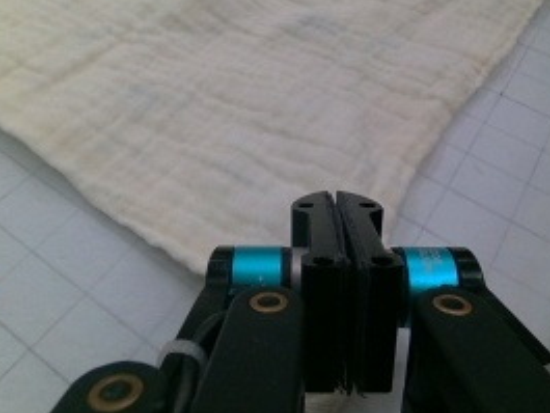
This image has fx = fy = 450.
In camera coordinates, the cloth at (x=212, y=86) has a depth of 18 centimetres.
In camera coordinates, the spot at (x=90, y=23) has a depth of 21 centimetres.
In camera coordinates, the spot at (x=366, y=210) has a depth of 10 centimetres.
In camera coordinates, the spot at (x=125, y=179) has a depth of 16 centimetres.
In camera coordinates, the spot at (x=548, y=42) has a depth of 21 centimetres.
